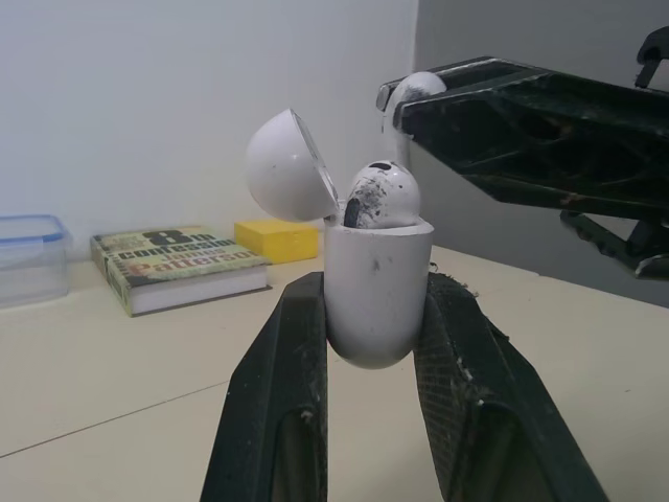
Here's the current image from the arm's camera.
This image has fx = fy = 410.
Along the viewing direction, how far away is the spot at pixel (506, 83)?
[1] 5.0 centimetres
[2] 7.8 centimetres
2
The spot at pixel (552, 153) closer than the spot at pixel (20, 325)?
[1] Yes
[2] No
1
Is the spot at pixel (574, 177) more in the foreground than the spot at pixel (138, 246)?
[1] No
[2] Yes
2
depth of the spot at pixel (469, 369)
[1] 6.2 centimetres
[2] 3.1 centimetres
1
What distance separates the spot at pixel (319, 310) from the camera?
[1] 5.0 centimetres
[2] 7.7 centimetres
2
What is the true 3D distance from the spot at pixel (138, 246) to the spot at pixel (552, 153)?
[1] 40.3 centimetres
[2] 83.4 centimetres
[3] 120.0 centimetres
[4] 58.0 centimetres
4
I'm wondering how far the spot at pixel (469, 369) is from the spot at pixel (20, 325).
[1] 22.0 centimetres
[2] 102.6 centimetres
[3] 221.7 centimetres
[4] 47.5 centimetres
4
